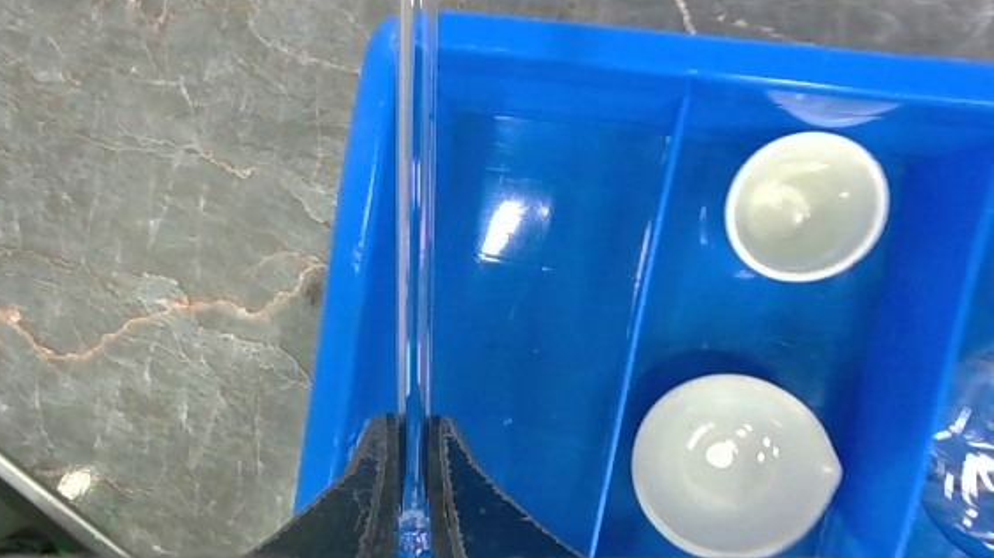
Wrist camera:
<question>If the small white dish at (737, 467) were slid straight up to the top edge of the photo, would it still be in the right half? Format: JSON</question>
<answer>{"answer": "yes"}</answer>
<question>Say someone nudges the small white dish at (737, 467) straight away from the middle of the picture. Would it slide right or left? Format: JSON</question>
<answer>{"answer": "right"}</answer>
